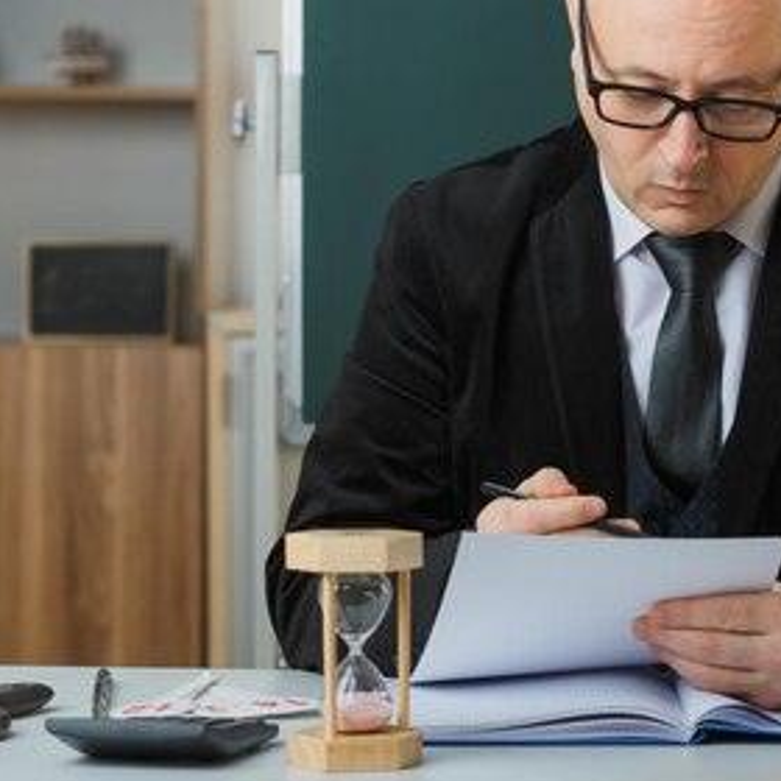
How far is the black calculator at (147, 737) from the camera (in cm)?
149.2
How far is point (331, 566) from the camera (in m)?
1.516
